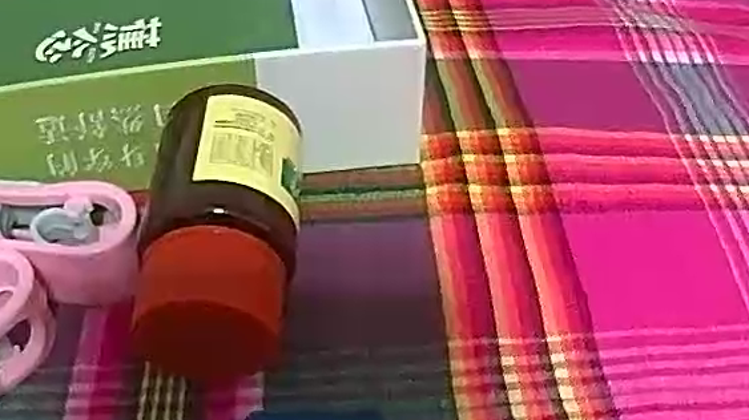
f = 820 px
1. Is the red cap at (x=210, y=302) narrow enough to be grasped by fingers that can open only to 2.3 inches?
yes
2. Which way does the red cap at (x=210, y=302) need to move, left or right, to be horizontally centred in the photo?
right
